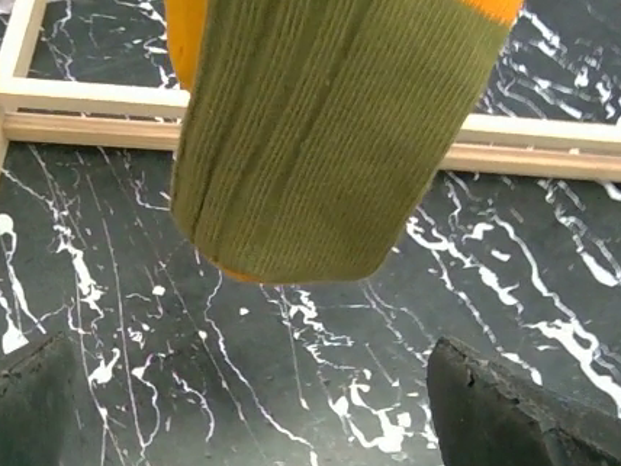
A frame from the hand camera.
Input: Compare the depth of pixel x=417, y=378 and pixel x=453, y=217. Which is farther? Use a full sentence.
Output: Of the two, pixel x=417, y=378 and pixel x=453, y=217, the farther is pixel x=453, y=217.
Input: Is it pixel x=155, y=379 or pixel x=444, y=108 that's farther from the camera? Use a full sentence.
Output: Checking pixel x=155, y=379 against pixel x=444, y=108, the farther from the camera turns out to be pixel x=155, y=379.
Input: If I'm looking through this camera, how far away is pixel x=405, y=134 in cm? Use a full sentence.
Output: By my estimate, pixel x=405, y=134 is 17.3 cm from the camera.
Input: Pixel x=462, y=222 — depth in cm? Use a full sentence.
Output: By my estimate, pixel x=462, y=222 is 41.1 cm from the camera.
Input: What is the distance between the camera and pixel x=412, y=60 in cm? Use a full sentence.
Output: Pixel x=412, y=60 sits 16.3 cm from the camera.
